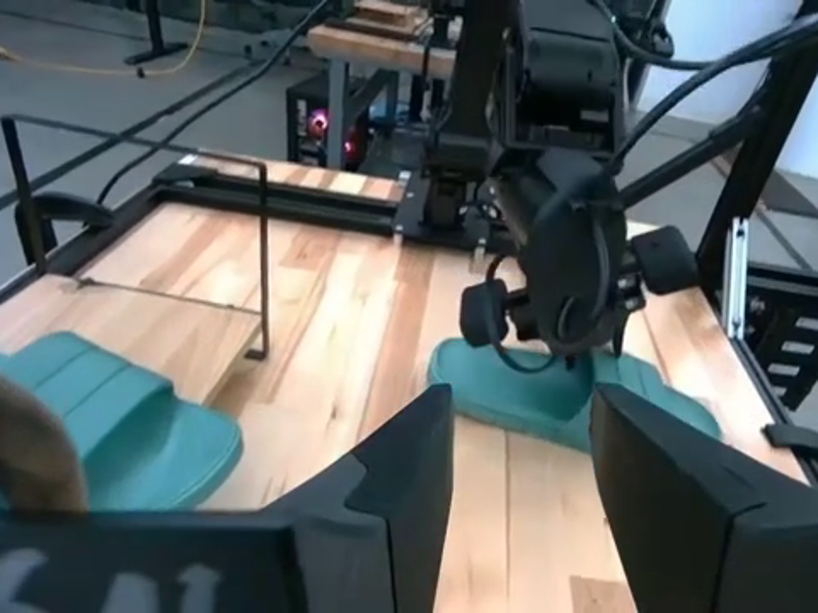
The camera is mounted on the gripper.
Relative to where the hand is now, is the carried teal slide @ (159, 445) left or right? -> left
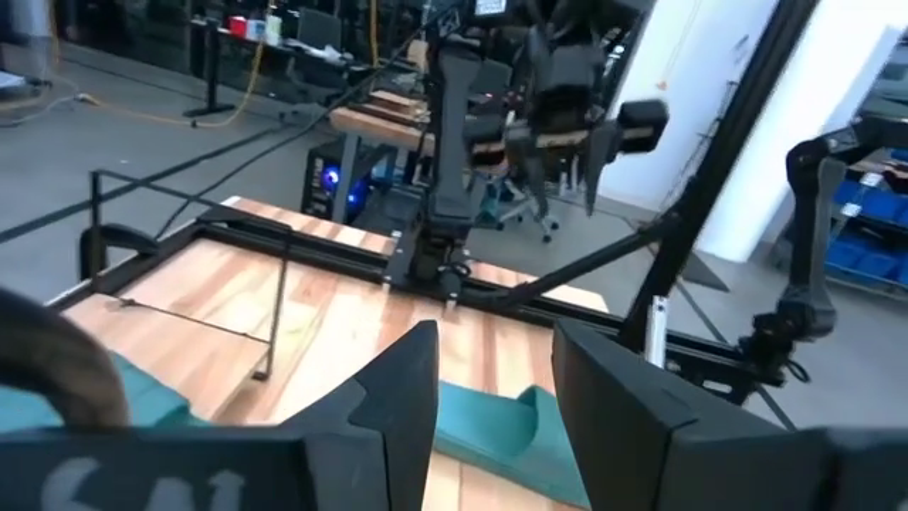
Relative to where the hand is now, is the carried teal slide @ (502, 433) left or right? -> right
